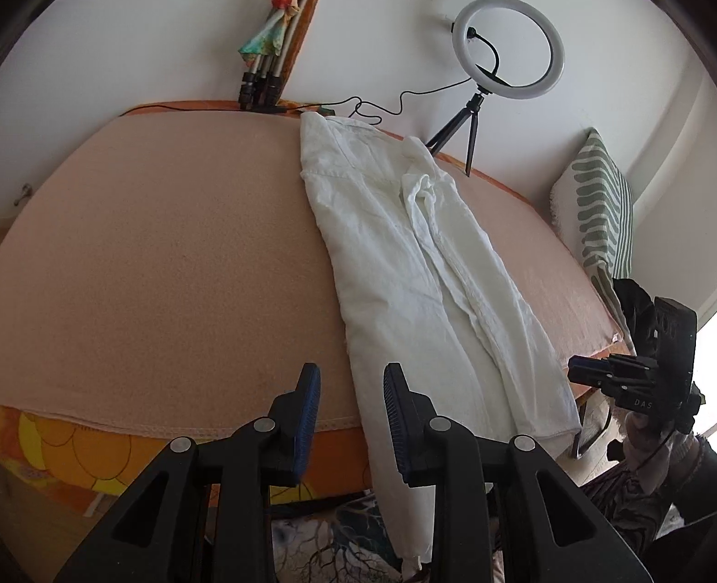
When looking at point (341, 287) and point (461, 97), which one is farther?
point (461, 97)

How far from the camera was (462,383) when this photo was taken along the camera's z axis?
7.02 inches

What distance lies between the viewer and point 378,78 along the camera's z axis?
478 mm

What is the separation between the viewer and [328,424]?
14.5cm

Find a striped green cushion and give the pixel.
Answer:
[596,205]

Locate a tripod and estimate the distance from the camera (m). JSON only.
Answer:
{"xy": [473, 105], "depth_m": 0.478}

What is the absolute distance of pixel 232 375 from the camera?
0.142 m

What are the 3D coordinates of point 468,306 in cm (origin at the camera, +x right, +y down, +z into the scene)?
(10.4, 1.4, 25.0)

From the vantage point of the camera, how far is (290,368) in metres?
0.158

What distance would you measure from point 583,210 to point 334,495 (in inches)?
40.82

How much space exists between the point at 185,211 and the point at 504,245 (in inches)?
17.01

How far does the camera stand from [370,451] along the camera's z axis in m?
0.134

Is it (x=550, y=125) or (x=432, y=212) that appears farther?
(x=550, y=125)

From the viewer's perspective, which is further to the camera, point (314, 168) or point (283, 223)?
point (314, 168)

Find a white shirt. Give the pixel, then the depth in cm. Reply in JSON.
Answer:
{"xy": [416, 268], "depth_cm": 23.2}

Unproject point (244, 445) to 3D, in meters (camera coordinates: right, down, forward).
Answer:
(-0.031, 0.042, 0.065)

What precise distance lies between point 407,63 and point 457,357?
605 millimetres

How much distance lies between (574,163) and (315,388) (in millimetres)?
1069

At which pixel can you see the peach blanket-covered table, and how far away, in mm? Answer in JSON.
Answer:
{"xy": [150, 278], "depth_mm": 157}

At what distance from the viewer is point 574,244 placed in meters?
0.722

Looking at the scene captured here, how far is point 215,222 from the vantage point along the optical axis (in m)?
0.210
